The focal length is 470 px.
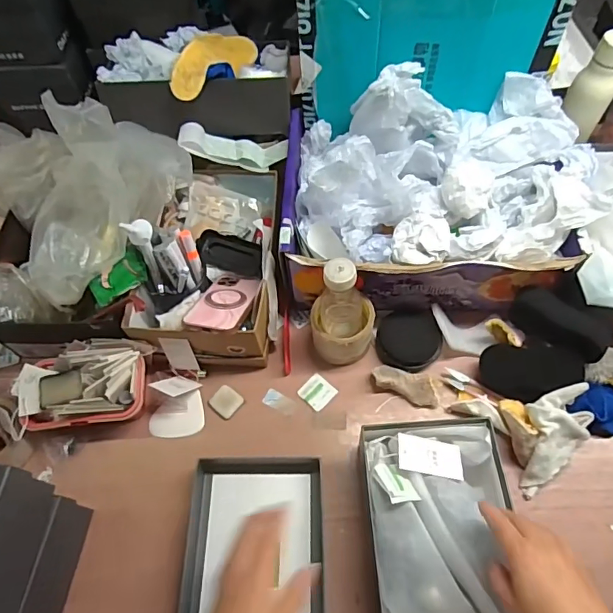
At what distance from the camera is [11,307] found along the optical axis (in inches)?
24.06

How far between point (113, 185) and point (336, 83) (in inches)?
14.29

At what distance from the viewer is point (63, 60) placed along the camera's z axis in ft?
2.689

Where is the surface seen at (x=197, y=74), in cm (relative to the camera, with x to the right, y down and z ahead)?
(-16.3, -34.6, 70.0)

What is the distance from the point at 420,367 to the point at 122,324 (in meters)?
0.424

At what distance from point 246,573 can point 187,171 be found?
19.79 inches

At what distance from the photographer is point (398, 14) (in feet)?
2.031

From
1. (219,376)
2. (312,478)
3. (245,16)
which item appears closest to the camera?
(312,478)

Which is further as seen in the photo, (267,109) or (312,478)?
(267,109)

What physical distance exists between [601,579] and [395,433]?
28.6 cm

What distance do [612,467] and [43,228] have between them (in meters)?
0.842

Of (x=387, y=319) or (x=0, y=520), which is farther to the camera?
(x=387, y=319)

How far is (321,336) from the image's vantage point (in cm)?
64.6

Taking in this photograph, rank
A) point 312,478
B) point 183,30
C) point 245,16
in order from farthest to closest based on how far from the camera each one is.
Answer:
1. point 245,16
2. point 183,30
3. point 312,478

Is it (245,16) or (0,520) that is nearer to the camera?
(0,520)

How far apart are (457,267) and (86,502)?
577mm

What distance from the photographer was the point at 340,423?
0.658m

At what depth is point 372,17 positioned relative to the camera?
0.626 meters

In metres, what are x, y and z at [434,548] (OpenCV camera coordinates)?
(0.136, 0.255, 0.495)

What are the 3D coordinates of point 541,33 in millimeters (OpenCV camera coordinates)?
(314, -365, 627)

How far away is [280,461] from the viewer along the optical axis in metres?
0.615

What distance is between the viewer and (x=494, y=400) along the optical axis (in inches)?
24.99

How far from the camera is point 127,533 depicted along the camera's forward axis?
60.3cm
